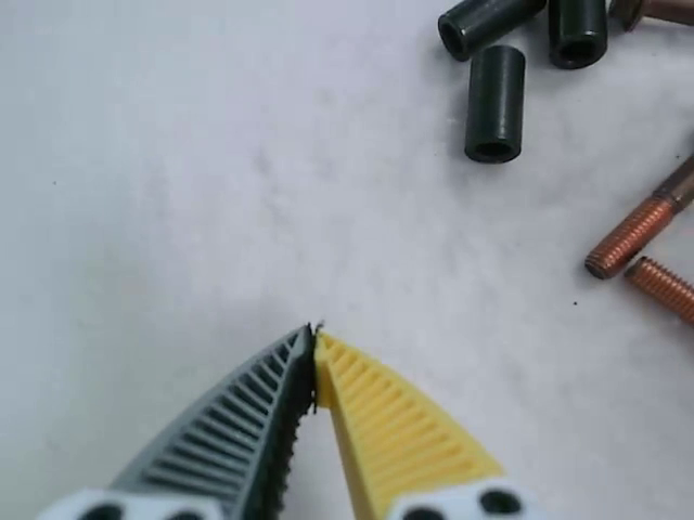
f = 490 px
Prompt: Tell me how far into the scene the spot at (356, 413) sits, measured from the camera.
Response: Looks like 0.104m.

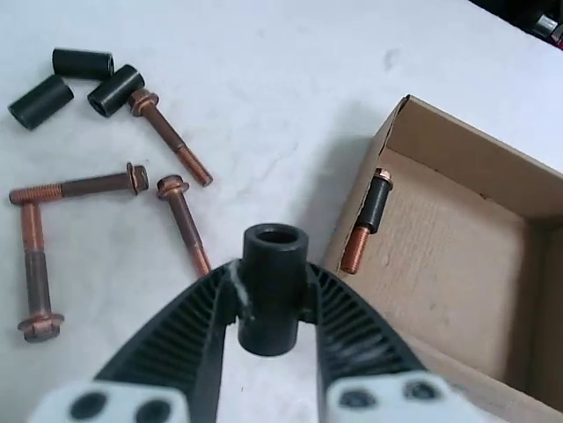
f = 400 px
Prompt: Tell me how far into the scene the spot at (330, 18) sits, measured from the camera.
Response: Looks like 0.414m.

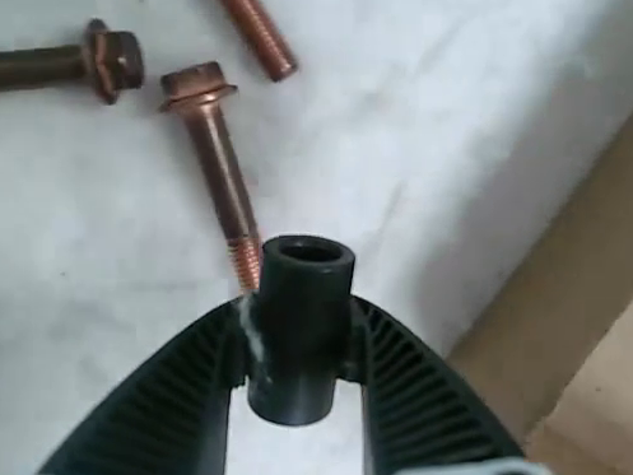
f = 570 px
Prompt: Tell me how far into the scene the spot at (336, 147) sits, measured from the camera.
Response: Looks like 0.186m.

